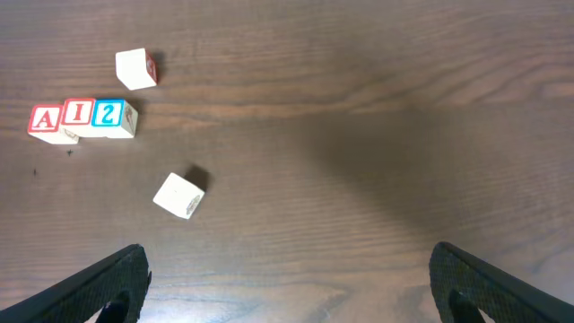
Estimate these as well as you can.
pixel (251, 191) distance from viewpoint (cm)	29.4
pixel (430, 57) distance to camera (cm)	34.0
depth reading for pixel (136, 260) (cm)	9.3
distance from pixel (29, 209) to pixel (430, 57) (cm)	46.2
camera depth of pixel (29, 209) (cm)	28.7
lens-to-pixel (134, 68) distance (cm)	29.9
